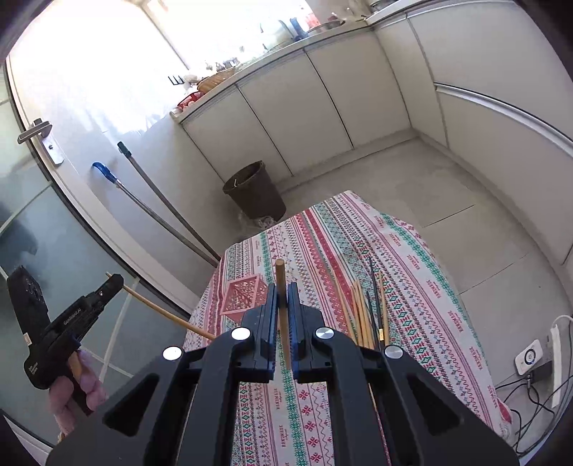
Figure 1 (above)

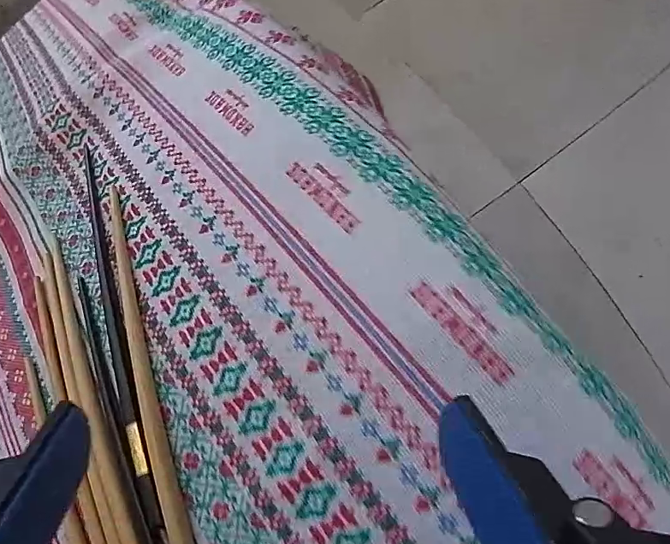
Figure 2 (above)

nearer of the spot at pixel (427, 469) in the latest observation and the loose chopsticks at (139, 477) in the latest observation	spot at pixel (427, 469) in the latest observation
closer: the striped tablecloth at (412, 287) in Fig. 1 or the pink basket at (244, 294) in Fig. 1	striped tablecloth
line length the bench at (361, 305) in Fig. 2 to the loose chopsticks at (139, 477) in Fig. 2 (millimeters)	103
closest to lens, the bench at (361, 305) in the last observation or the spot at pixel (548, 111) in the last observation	bench at (361, 305) in the last observation
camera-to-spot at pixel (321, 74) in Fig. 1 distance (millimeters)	897
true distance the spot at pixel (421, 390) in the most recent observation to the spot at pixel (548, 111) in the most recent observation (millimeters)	395
